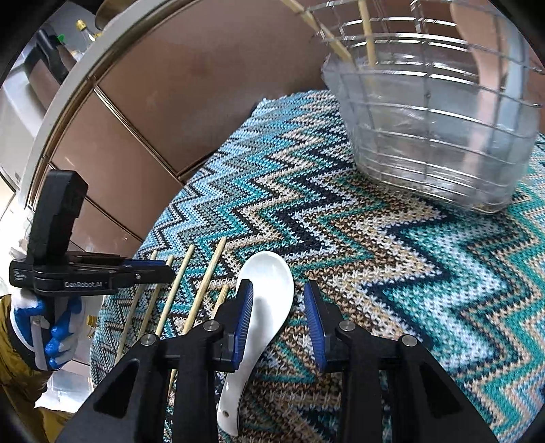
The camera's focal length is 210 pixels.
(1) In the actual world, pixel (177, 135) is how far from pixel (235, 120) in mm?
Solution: around 121 millimeters
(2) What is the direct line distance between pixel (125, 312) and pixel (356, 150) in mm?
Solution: around 309 millimeters
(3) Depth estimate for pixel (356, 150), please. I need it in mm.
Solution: around 141 millimeters
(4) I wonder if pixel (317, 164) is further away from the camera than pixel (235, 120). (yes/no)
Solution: no
